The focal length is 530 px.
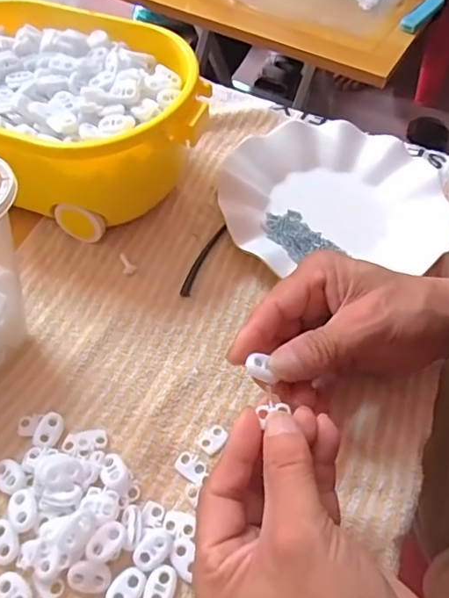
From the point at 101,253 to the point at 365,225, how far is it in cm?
21.5

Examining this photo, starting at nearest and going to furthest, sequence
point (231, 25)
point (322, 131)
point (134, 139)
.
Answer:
1. point (134, 139)
2. point (322, 131)
3. point (231, 25)

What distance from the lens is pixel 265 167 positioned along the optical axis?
46.0 centimetres

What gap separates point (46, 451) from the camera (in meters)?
0.316

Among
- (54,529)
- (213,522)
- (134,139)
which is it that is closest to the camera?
(213,522)

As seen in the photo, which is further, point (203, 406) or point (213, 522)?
point (203, 406)

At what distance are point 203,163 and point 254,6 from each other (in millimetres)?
303

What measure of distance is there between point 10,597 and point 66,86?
331mm

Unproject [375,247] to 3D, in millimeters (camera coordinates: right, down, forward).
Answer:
(117, -42, 408)

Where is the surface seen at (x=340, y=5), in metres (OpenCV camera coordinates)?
(0.150, -0.380, 0.649)

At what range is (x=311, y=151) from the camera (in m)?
0.470

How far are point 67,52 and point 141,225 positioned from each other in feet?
0.493

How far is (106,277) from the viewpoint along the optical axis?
0.399 m

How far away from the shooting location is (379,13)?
2.149ft

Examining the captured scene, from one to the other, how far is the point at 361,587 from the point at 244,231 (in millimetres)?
254

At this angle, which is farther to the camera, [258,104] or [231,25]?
[231,25]

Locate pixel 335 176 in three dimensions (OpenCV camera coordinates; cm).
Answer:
(10.0, -11.2, 46.8)

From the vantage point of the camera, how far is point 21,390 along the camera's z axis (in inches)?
13.72

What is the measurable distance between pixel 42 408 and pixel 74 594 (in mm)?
104

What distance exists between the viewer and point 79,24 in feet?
1.390

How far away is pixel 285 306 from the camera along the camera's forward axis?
1.018 ft

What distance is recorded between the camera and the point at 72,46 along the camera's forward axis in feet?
1.327

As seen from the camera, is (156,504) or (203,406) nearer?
(156,504)
